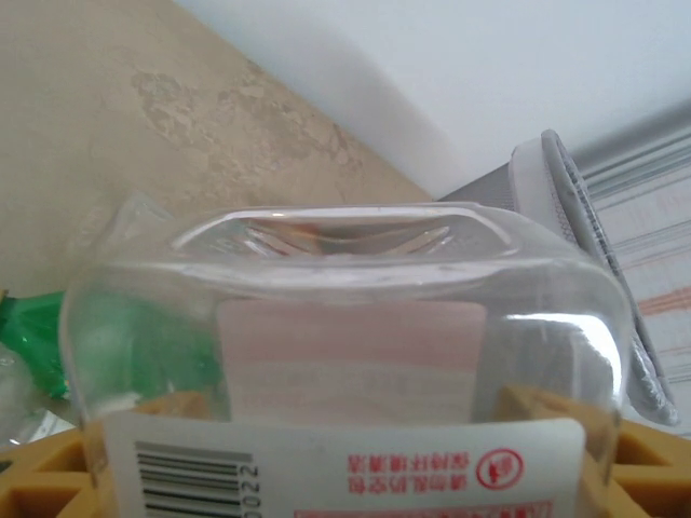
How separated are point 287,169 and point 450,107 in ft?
1.06

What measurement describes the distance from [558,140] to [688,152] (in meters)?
0.56

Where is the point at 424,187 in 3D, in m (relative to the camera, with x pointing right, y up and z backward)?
(0.178, 0.146, -0.893)

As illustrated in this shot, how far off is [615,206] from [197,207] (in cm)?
73.4

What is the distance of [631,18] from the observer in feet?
1.87

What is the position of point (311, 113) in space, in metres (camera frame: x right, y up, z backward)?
(-0.044, 0.214, -0.632)

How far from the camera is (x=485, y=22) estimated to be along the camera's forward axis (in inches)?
21.88

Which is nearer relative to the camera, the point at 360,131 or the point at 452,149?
the point at 360,131

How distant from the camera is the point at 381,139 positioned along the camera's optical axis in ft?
2.45

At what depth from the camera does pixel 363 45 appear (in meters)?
0.57

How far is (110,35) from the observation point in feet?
1.27

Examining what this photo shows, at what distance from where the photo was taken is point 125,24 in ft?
1.33

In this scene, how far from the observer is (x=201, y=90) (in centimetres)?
45.8

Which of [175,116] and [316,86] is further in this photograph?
[316,86]

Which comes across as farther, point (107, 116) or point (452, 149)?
point (452, 149)

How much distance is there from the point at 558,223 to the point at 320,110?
1.523 ft

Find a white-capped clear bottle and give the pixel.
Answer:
[346, 356]

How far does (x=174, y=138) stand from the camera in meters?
0.40
